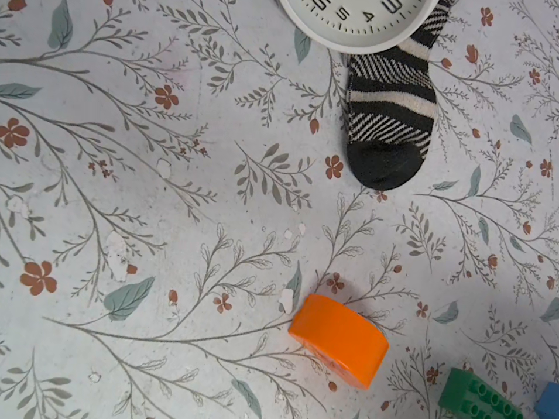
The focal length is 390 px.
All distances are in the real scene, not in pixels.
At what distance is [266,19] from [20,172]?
0.185 meters

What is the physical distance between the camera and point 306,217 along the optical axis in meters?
0.281

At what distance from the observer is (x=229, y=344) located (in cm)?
24.7

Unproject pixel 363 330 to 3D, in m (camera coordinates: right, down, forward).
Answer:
(0.050, 0.072, 0.246)

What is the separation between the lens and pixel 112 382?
0.701ft

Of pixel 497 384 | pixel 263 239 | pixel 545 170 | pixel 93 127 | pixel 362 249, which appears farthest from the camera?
pixel 545 170

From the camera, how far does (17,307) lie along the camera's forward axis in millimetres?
197

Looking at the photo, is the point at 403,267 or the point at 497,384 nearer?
the point at 403,267

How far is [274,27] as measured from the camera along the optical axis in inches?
11.24

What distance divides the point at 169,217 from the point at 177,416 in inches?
4.53

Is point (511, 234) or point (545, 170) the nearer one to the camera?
point (511, 234)

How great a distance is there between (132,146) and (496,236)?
12.09 inches

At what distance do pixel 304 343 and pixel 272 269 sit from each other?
0.169 feet

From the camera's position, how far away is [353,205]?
0.299 m

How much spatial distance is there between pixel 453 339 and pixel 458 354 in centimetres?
1.3

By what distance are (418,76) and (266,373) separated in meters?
0.243

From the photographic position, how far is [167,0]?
254mm

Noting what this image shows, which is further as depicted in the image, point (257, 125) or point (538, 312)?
point (538, 312)

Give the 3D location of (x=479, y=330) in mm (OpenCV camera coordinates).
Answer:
(166, 97, 340)

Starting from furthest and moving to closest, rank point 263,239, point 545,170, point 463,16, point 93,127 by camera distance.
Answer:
point 545,170 → point 463,16 → point 263,239 → point 93,127

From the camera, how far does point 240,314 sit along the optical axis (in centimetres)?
25.2

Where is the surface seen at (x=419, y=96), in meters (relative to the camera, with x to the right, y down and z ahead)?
(0.103, -0.078, 0.316)

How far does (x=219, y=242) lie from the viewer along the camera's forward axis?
9.91 inches
